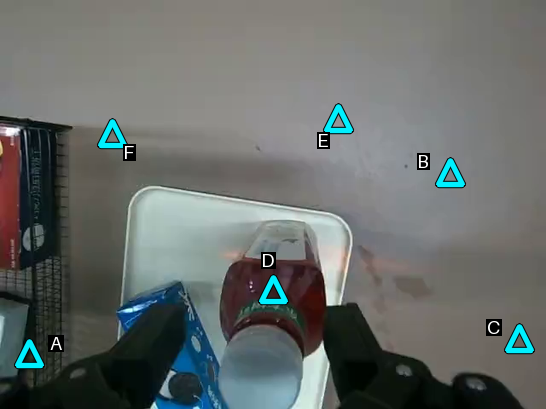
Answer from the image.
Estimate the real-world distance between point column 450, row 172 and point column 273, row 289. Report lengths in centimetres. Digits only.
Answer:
27.6
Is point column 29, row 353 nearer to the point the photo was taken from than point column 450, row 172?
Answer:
no
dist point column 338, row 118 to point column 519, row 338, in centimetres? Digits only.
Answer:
34.0
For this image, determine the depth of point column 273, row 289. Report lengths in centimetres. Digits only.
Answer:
20.3
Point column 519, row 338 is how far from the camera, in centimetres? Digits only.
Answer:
39.1
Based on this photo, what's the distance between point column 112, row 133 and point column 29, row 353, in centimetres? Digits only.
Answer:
31.6
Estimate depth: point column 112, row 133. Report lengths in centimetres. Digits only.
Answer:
39.3
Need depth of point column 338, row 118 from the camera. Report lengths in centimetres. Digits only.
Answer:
37.3
